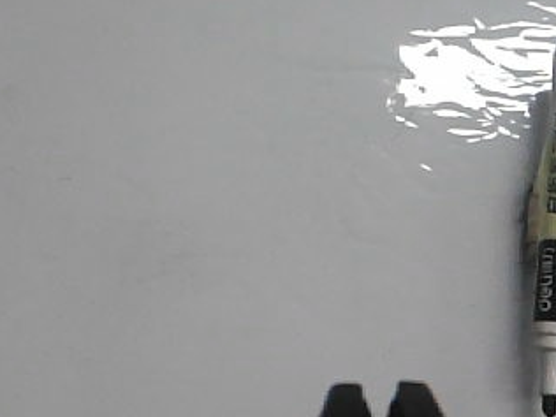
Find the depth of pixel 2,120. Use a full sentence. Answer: Pixel 2,120 has a depth from the camera of 34.0 centimetres.
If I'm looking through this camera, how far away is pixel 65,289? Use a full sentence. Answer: The range from the camera to pixel 65,289 is 31.8 centimetres.
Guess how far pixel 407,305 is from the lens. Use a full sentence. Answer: Pixel 407,305 has a depth from the camera of 30.7 centimetres.
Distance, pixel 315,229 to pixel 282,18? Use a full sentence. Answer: Measured in 3D, the distance from pixel 315,229 to pixel 282,18 is 8.9 centimetres.
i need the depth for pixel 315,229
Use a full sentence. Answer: The range from the camera to pixel 315,229 is 31.9 centimetres.
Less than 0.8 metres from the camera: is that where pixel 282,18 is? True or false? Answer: true
